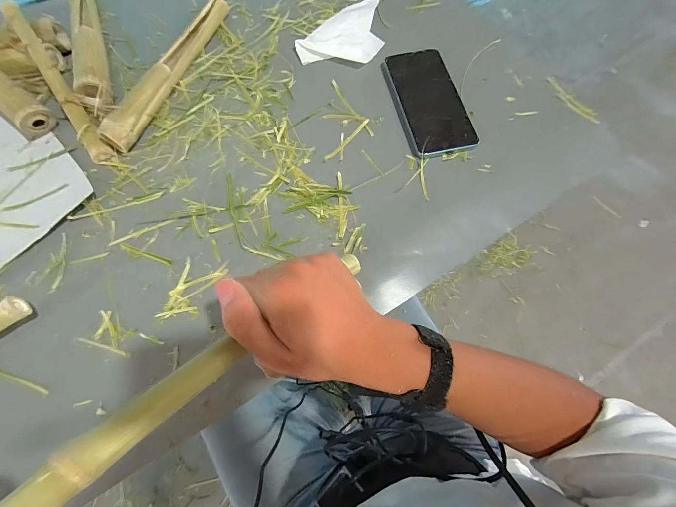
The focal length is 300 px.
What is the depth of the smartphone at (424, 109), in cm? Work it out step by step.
Opposite edges: (409, 52), (448, 153)
Physical size parallel to the image plane ≈ 13.2 cm
Apparent size = √((448 − 409)² + (153 − 52)²) = 108 px
Distance = focal length × physical size / apparent size = 300 × 13.2 / 108 = 36.7 cm
